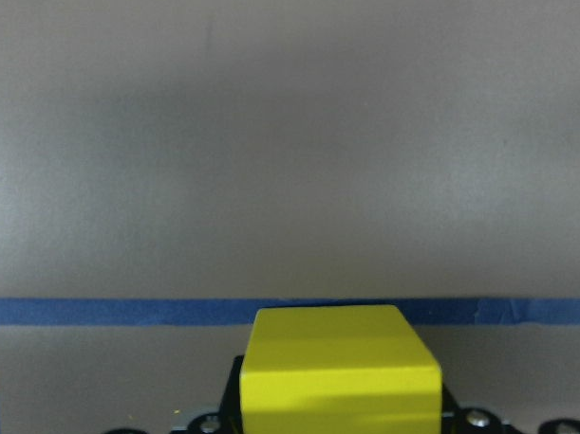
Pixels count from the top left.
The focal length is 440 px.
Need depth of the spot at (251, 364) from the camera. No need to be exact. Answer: 5 inches
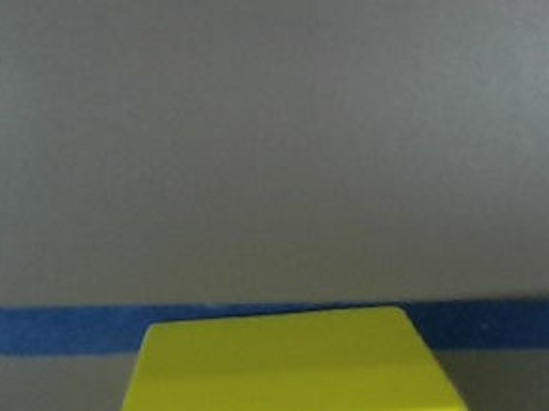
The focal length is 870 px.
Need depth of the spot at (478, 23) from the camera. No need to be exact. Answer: 7 inches
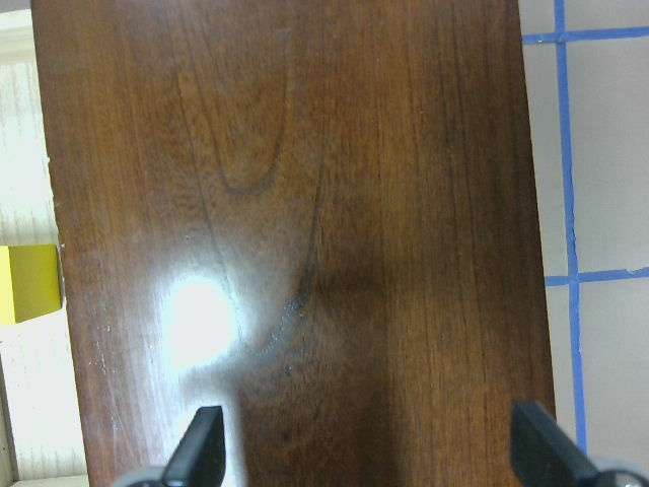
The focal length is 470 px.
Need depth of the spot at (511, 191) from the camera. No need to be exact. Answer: 10 inches
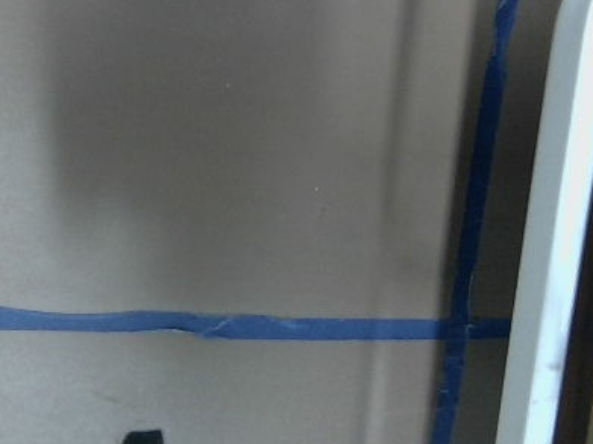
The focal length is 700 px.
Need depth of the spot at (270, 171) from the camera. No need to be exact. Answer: 11 inches
